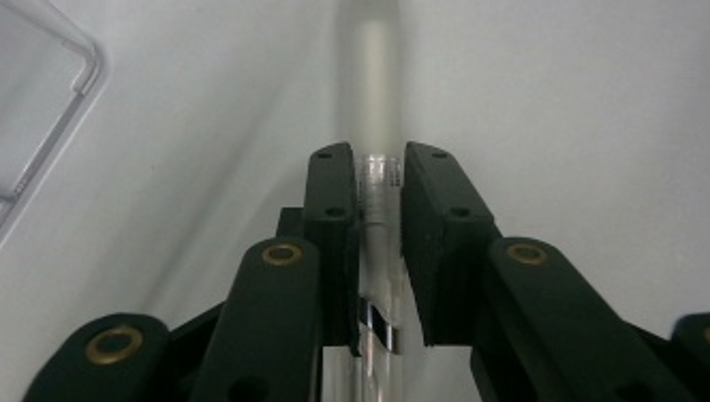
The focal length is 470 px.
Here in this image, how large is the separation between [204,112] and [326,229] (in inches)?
2.26

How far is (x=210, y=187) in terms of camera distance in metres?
0.115

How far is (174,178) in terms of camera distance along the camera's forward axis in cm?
11.5

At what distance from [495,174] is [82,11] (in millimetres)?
114

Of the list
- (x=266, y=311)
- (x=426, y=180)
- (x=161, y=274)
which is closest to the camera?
(x=266, y=311)

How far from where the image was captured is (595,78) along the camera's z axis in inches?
4.77

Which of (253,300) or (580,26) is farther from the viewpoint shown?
(580,26)

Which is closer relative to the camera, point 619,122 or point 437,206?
point 437,206

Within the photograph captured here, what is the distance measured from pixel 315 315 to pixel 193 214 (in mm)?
63

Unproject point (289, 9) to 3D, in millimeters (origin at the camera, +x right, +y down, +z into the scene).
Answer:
(-17, -50, 120)

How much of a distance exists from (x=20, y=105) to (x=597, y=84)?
0.148 metres

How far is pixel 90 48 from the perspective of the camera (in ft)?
0.384

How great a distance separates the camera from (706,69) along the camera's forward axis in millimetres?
122

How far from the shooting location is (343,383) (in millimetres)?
97

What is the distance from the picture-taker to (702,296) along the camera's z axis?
0.116 meters

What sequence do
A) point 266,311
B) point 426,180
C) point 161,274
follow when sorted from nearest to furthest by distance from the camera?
1. point 266,311
2. point 426,180
3. point 161,274

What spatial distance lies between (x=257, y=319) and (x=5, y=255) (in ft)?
0.291

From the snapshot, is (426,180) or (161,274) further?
(161,274)

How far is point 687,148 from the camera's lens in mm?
120

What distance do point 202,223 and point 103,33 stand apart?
0.056 metres

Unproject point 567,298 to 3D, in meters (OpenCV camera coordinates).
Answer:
(0.029, 0.013, 0.063)

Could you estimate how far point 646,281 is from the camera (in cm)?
11.6

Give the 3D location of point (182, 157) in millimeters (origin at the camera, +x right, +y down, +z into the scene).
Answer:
(-43, -11, 115)
